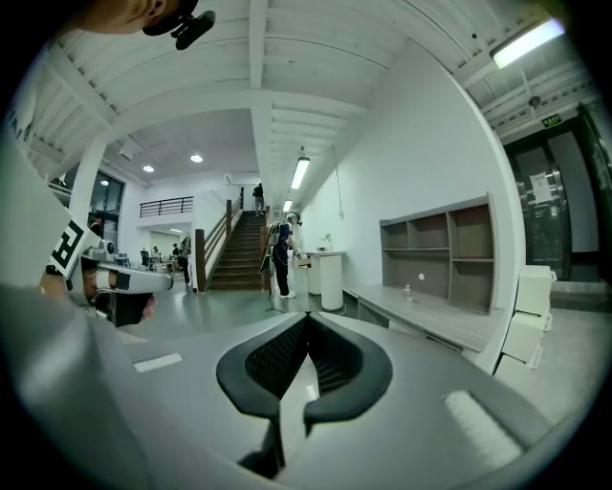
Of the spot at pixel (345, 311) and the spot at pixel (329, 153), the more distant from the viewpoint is the spot at pixel (329, 153).
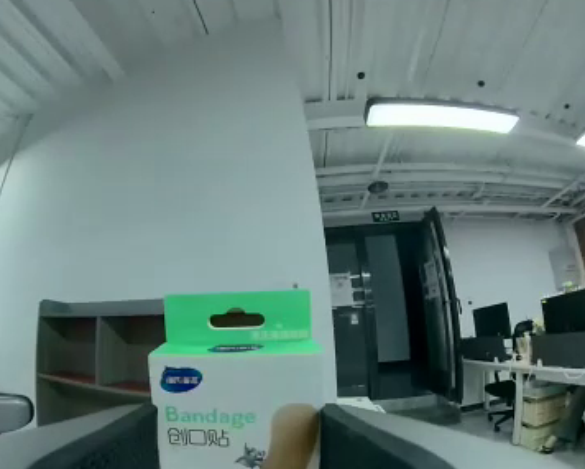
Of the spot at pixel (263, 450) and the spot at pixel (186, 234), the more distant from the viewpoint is the spot at pixel (186, 234).
